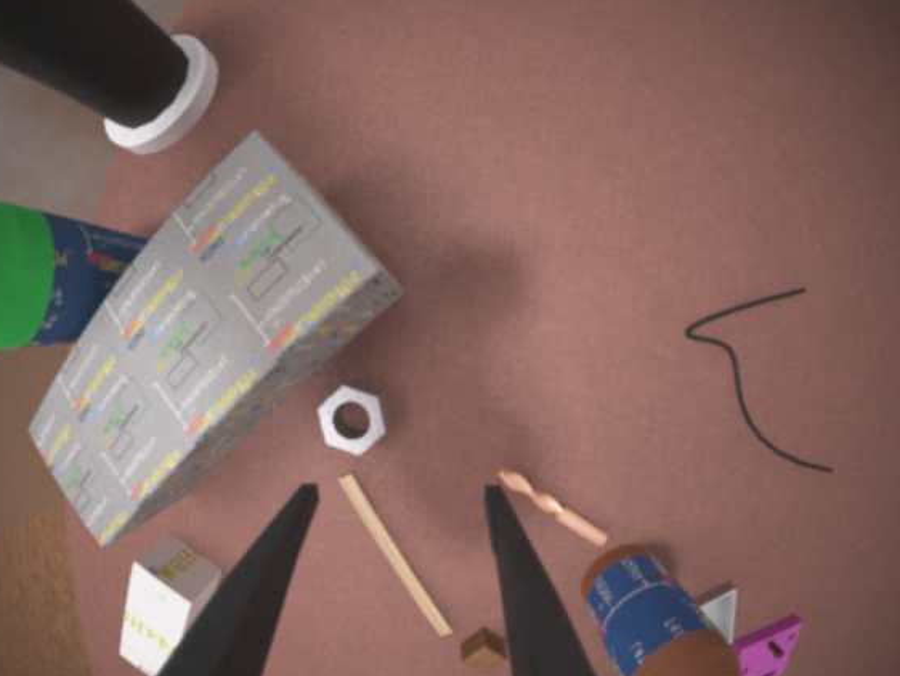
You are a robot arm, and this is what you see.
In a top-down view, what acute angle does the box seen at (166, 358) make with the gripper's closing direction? Approximately 40°.
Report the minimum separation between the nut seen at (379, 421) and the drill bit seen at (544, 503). Approximately 6.4 cm.
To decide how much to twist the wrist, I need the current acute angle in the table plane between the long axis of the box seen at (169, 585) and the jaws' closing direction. Approximately 61°.
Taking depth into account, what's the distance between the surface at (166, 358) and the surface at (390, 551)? Approximately 16.1 cm.
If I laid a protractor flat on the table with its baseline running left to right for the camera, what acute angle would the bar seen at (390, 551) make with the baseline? Approximately 62°.
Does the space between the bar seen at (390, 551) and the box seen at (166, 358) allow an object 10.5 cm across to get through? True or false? False.
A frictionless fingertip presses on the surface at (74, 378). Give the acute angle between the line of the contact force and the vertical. Approximately 0°.
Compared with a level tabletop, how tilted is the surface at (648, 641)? Approximately 90°.
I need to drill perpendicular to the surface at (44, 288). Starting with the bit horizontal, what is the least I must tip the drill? Approximately 0°.
